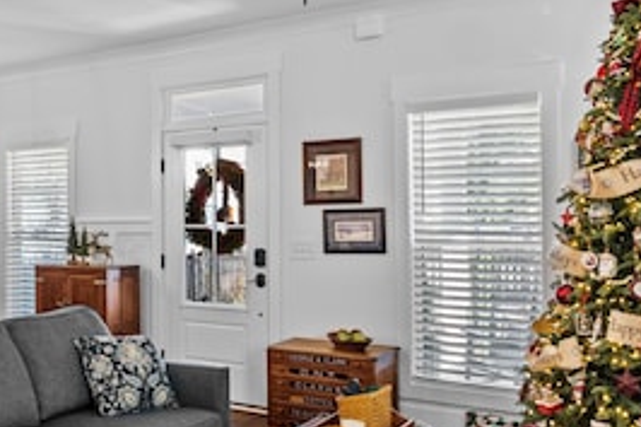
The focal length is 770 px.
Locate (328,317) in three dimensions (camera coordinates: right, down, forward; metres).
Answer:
(0.03, 0.68, 5.12)

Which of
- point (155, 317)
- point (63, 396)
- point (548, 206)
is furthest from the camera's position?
point (155, 317)

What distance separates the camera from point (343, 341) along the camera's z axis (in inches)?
179

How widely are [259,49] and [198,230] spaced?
52.8 inches

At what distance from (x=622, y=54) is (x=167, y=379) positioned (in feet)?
7.84

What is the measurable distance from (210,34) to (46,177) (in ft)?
6.35

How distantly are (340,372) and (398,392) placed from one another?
594 mm

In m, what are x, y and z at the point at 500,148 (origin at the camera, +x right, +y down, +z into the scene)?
(0.98, -0.36, 4.73)

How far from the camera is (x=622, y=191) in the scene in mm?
3450

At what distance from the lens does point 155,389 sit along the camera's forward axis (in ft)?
11.1

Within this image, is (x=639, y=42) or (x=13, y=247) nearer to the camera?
(x=639, y=42)

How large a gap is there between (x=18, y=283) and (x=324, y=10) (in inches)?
137

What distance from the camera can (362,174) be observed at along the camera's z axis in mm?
5064

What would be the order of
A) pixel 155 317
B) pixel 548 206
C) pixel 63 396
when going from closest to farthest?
pixel 63 396 → pixel 548 206 → pixel 155 317

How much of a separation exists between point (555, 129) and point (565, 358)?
1549 millimetres

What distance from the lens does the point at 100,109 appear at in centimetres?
600

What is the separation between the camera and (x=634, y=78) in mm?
3496

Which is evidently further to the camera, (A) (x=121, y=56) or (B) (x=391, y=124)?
(A) (x=121, y=56)

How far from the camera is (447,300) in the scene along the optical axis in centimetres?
483

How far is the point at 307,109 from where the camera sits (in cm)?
525

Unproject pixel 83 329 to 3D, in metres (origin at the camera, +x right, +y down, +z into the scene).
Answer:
(-1.14, 0.56, 3.54)

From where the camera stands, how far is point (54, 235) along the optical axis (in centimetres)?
620

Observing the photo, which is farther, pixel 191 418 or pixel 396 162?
pixel 396 162
